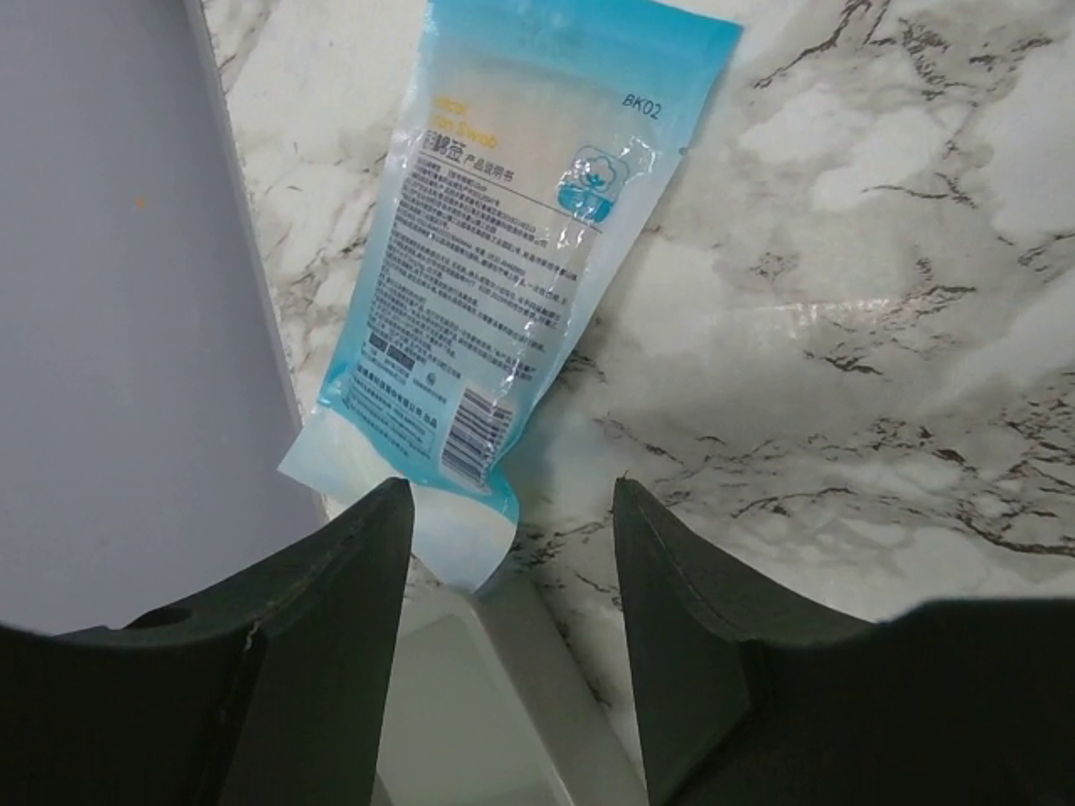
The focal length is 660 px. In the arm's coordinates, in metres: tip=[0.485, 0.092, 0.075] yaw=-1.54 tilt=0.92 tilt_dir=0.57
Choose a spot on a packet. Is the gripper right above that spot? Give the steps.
Packet: at (550, 113)
Where the gripper would land: (619, 458)
Gap right in the picture: about -0.019 m
Gap up in the picture: about 0.098 m
Picture right, in the arm's axes = (cos(yaw), sin(yaw)) = (cos(-1.54), sin(-1.54)) = (0.031, -1.000)
Picture up, in the arm's axes = (-sin(yaw), cos(yaw)) = (1.000, 0.031)
Move = gap right * picture right + gap up * picture up = -0.019 * (0.031, -1.000) + 0.098 * (1.000, 0.031) = (0.097, 0.022) m
Goal = tip + move = (0.485, 0.092) + (0.097, 0.022) = (0.582, 0.114) m
Distance to move = sqrt(0.097^2 + 0.022^2) = 0.099 m
Lined up (within 0.02 m)? 0.099 >= 0.02, so no
